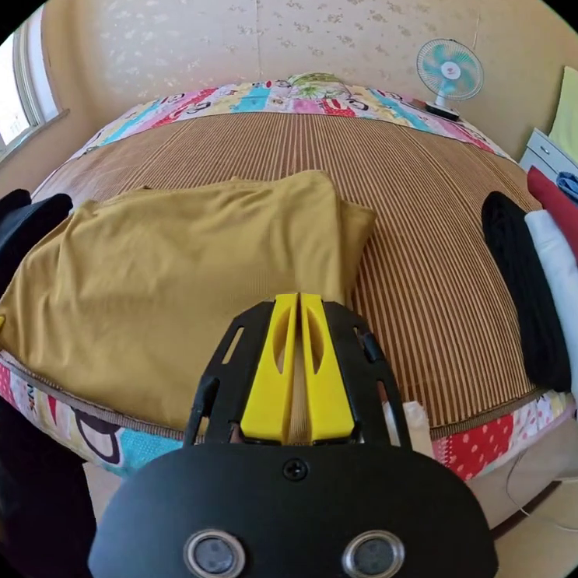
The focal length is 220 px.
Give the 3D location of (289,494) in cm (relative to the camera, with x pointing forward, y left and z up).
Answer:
(3.7, 0.0, -4.7)

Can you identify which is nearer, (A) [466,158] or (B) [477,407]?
(B) [477,407]

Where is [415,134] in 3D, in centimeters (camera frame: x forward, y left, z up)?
(57.8, -42.9, 54.6)

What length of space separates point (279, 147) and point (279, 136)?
0.261ft

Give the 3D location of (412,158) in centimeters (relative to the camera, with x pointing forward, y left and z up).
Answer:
(45.5, -31.3, 34.1)

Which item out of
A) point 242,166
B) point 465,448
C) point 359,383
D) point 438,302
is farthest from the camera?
point 242,166

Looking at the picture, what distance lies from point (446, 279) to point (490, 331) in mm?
92

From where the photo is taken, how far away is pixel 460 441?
5.49 inches

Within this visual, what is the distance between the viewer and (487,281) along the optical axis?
250 millimetres

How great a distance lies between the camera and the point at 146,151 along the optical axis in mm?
502

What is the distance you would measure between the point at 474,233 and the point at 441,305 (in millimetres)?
216

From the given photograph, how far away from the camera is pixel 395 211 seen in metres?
0.325

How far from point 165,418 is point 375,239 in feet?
1.054

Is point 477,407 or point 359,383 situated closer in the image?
point 359,383

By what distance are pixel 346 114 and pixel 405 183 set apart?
516 millimetres

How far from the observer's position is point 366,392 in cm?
6.7

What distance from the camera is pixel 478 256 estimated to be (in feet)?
0.910

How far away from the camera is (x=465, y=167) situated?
46.6 centimetres

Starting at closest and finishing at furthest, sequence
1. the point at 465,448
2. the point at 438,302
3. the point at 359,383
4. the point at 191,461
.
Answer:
the point at 191,461 → the point at 359,383 → the point at 465,448 → the point at 438,302

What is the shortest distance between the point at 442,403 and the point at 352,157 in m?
0.492

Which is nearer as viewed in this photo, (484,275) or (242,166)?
(484,275)

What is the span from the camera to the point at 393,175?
15.56 inches

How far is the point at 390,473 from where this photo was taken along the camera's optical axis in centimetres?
3.9
